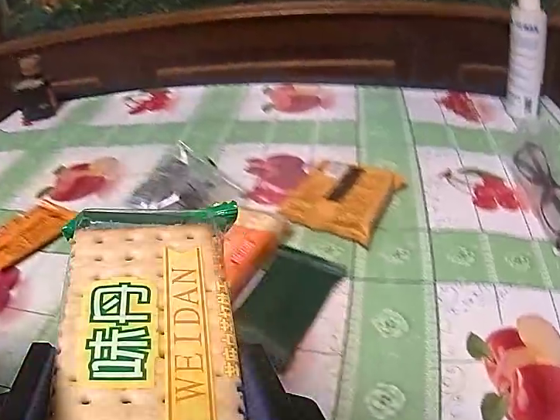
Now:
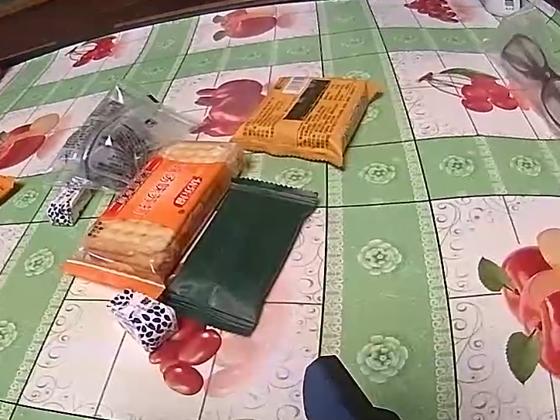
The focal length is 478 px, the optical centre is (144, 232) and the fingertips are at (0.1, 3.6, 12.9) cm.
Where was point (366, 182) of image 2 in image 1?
[385, 261]
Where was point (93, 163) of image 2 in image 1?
[160, 214]
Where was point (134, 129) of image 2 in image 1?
[197, 189]
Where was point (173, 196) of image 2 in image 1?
[229, 254]
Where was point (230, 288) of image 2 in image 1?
[270, 335]
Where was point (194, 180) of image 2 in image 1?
[247, 242]
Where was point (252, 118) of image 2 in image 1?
[296, 194]
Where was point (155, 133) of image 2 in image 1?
[212, 195]
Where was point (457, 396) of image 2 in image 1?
out of view
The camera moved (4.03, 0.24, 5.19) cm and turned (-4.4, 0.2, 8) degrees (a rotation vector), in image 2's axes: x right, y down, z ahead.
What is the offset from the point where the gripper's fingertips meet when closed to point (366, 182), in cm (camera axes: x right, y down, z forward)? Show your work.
In image 1: (385, 261)
Lens distortion: too large to triangulate
Depth by eye ≈ 25.5 cm
Right of the camera ≈ 12.9 cm
Down from the camera ≈ -2.9 cm
From the fingertips = (right, down, depth) - fingertips = (12.9, -2.9, 25.5) - (0.1, 3.6, 12.9) = (12.8, -6.5, 12.6) cm
Between the fingers? no
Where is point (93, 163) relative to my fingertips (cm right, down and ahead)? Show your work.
In image 1: (160, 214)
Lens distortion: small
Corrected for the turn = (160, 214) rotated by (4.4, -0.2, -8) degrees = (153, 175)
Shift in x = 153 - 93 = 60 px
Pixels from centre = 153 - 144 = 9 px
Depth = (focal length · move right - pixels from centre · move ahead) / shift = (478 · 4.03 - 9 · 5.19) / 60 = (1926.34 - 46.71) / 60 = 1879.63 / 60 = 31.3 cm
Right of the camera = (x - centre x) · depth / focal length = (93 - 144) · 31.3 / 478 = -3.3 cm
Down from the camera = (y - centre y) · depth / focal length = (163 - 232) · 31.3 / 478 = -4.5 cm
From the fingertips = (right, down, depth) - fingertips = (-3.3, -4.5, 31.3) - (0.1, 3.6, 12.9) = (-3.4, -8.1, 18.4) cm
Between the fingers? no
